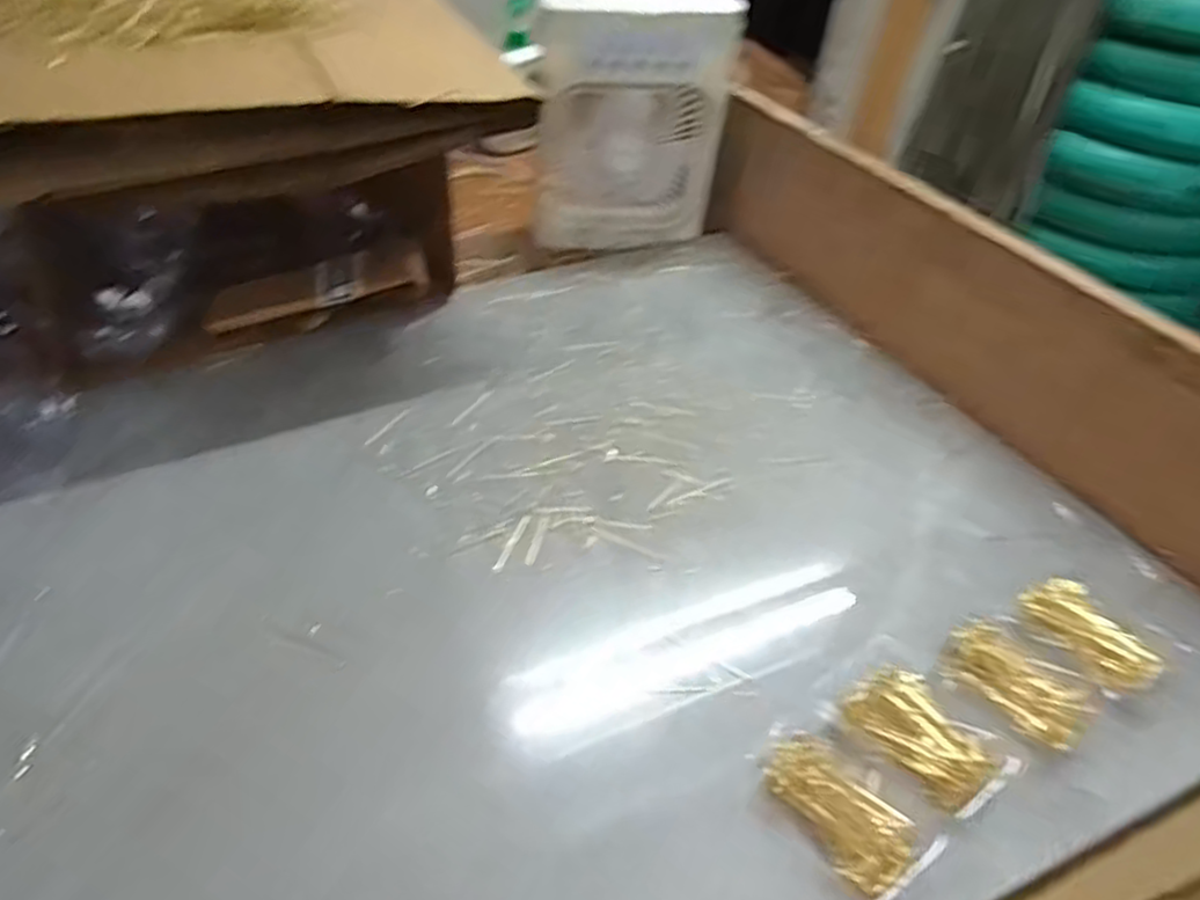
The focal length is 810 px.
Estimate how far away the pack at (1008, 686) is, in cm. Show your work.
Edges: (950, 633), (1083, 731)
Physical size: about 9.5 cm
Size in the image = sqrt((1083 - 950)^2 + (731 - 633)^2) = 165 px
Depth = focal length * physical size / size in the image = 810 * 9.5 / 165 = 46.6 cm
